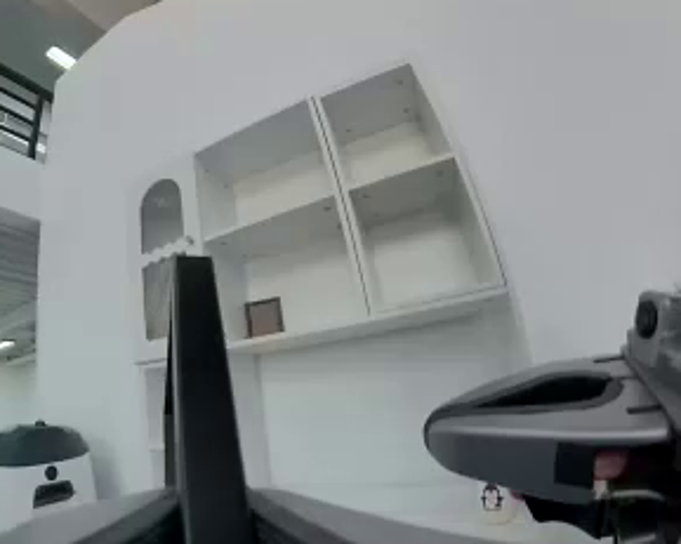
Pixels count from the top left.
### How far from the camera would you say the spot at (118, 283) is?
approx. 131.3 cm

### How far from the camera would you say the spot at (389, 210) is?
approx. 102.4 cm

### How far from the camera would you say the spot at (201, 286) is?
approx. 13.2 cm

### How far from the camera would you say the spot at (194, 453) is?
approx. 8.3 cm

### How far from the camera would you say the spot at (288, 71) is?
approx. 133.0 cm

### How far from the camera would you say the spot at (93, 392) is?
approx. 121.1 cm

